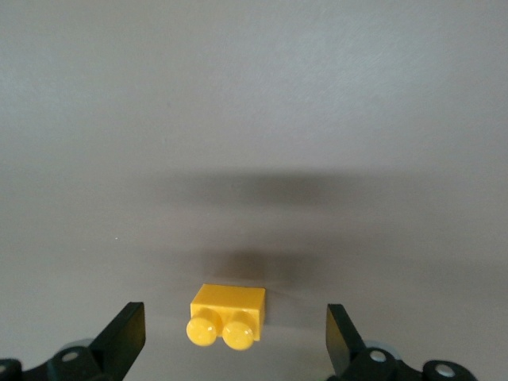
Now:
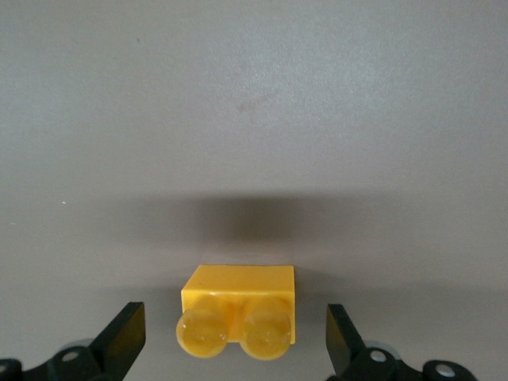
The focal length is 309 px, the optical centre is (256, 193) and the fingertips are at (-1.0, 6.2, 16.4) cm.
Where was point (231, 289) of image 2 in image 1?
[221, 305]
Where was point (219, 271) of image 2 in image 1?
[216, 290]
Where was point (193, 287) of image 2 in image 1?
[197, 302]
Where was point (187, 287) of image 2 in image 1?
[194, 301]
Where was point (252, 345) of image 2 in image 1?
[231, 340]
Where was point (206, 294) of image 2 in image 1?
[205, 307]
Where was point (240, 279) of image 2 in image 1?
[228, 297]
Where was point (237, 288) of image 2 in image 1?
[225, 304]
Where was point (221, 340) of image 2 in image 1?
[212, 336]
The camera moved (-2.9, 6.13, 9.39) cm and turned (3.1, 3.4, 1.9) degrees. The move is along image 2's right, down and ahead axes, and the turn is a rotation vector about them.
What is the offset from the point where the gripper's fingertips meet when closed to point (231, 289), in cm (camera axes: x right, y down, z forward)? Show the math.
Same point in image 1: (221, 305)
Lens distortion: small
Corrected for the turn = (221, 305) rotated by (-3.1, -3.4, -1.9) degrees = (205, 327)
Disparity in y = 327 - 289 = 38 px
Pixels from centre = 327 - 193 = 134 px
Depth = (focal length * move down - pixels from centre * move ahead) / disparity = (309 * 6.13 - 134 * 9.39) / 38 = (1894.17 - 1258.26) / 38 = 635.91 / 38 = 16.7 cm
Right of the camera = (x - centre x) * depth / focal length = (231 - 256) * 16.7 / 309 = -1.4 cm
Down from the camera = (y - centre y) * depth / focal length = (289 - 193) * 16.7 / 309 = 5.2 cm
From the fingertips = (right, down, depth) - fingertips = (-1.4, 5.2, 16.7) - (-1.0, 6.2, 16.4) = (-0.4, -1.0, 0.3) cm
If I closed now, would that point be between the fingertips? maybe
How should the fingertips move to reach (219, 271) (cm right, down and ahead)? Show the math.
Same point in image 1: (216, 290)
Lens distortion: small
Corrected for the turn = (216, 290) rotated by (-3.1, -3.4, -1.9) degrees = (200, 311)
Disparity in y = 311 - 271 = 40 px
Pixels from centre = 311 - 193 = 118 px
Depth = (focal length * move down - pixels from centre * move ahead) / disparity = (309 * 6.13 - 118 * 9.39) / 40 = (1894.17 - 1108.02) / 40 = 786.15 / 40 = 19.7 cm
Right of the camera = (x - centre x) * depth / focal length = (219 - 256) * 19.7 / 309 = -2.4 cm
Down from the camera = (y - centre y) * depth / focal length = (271 - 193) * 19.7 / 309 = 5.0 cm
From the fingertips = (right, down, depth) - fingertips = (-2.4, 5.0, 19.7) - (-1.0, 6.2, 16.4) = (-1.4, -1.2, 3.3) cm
If I closed now, would that point be between the fingertips? no
